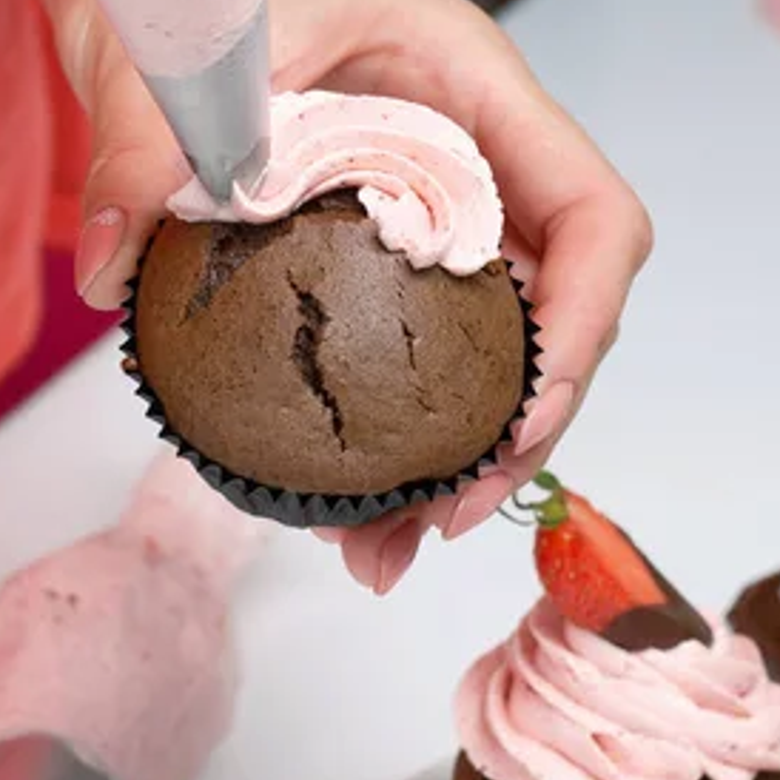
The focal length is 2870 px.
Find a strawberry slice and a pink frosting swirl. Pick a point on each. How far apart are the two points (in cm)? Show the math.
Strawberry slice: pixel (604, 576), depth ≈ 53.2 cm
Pink frosting swirl: pixel (622, 721), depth ≈ 53.5 cm
Difference across the image ≈ 2.7 cm
Depth difference = 53.5 - 53.2 = 0.3 cm
Straight-line distance = sqrt(difference across the image^2 + depth difference^2) = sqrt(2.7^2 + 0.3^2) = 2.7 cm
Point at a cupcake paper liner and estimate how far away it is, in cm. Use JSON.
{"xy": [317, 502], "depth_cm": 51.0}
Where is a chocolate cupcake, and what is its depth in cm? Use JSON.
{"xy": [337, 317], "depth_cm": 50.3}
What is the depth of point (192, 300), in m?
0.511
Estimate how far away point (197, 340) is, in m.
0.510
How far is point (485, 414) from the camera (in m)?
0.513
